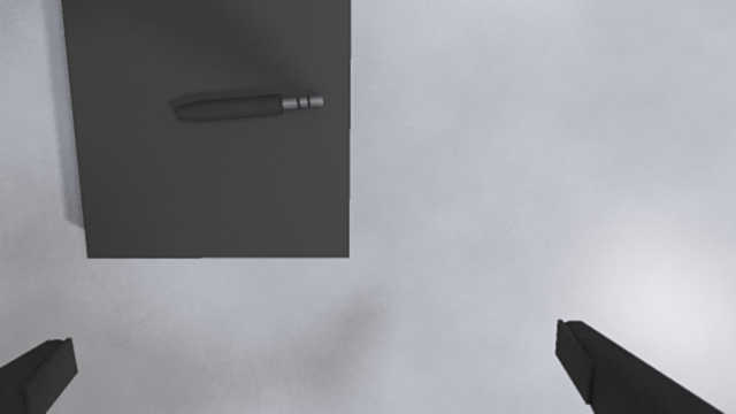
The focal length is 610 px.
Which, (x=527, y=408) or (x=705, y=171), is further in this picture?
(x=527, y=408)

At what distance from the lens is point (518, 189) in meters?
0.25

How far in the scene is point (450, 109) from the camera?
236 mm

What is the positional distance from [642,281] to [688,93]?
0.08m

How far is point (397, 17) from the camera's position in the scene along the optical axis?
227mm

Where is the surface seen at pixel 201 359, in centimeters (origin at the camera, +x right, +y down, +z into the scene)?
(-6.9, 6.4, 25.7)

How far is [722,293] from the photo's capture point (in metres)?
0.26

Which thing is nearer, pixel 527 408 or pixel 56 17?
pixel 56 17

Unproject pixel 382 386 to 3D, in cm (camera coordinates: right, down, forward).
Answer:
(0.6, 7.7, 26.4)

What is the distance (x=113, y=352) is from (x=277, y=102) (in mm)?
130

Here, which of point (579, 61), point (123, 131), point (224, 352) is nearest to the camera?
point (123, 131)

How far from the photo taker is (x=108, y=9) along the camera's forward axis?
20.2 cm

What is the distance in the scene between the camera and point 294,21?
206 millimetres

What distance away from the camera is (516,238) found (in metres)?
0.25

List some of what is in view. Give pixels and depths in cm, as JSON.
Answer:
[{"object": "box", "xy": [211, 166], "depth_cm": 21.6}]

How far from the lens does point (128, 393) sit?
10.18 inches

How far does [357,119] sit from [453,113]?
3.7 centimetres

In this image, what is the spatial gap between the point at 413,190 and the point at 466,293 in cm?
5.0
